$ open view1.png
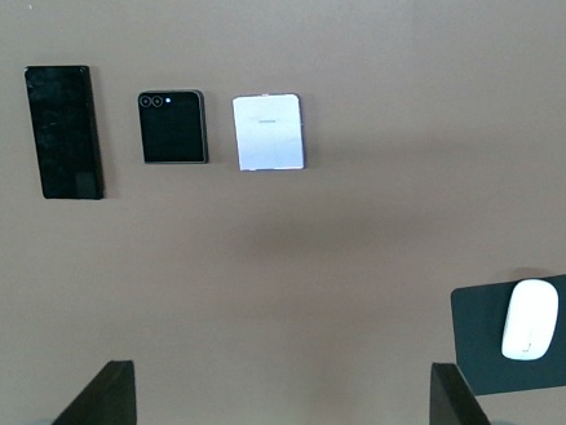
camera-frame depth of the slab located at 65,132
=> about 592 millimeters
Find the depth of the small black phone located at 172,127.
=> about 577 millimeters
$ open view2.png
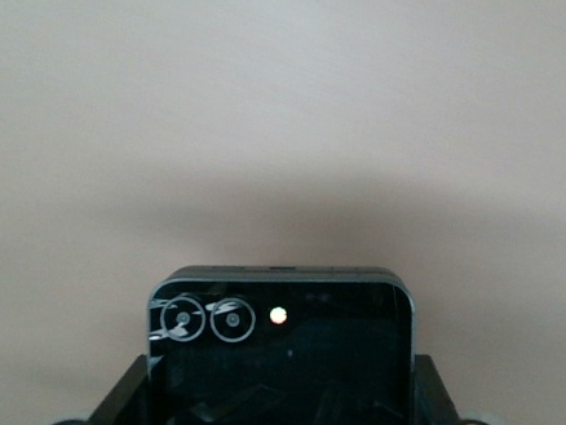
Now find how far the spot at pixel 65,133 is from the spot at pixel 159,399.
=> about 136 millimeters
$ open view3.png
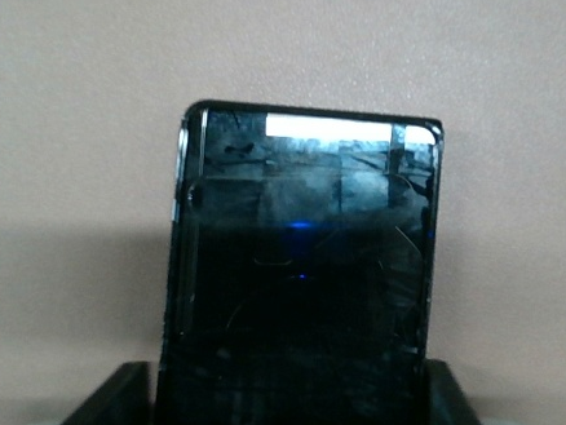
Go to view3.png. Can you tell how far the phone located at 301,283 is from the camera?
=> about 130 millimeters
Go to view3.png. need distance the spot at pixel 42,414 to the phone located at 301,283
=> about 86 millimeters
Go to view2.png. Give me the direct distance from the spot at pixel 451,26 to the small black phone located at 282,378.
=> about 154 millimeters
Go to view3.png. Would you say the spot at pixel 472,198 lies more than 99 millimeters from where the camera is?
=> yes
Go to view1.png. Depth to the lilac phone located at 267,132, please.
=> about 567 millimeters
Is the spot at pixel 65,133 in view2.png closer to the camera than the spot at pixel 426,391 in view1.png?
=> yes
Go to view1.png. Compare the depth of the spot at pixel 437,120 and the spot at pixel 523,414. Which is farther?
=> the spot at pixel 523,414
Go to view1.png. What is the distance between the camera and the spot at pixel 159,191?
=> about 615 millimeters
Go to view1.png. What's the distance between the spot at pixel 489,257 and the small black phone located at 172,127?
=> about 407 millimeters
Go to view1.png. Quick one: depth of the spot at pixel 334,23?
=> about 525 millimeters
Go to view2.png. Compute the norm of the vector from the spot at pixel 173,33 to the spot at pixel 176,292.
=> about 124 millimeters
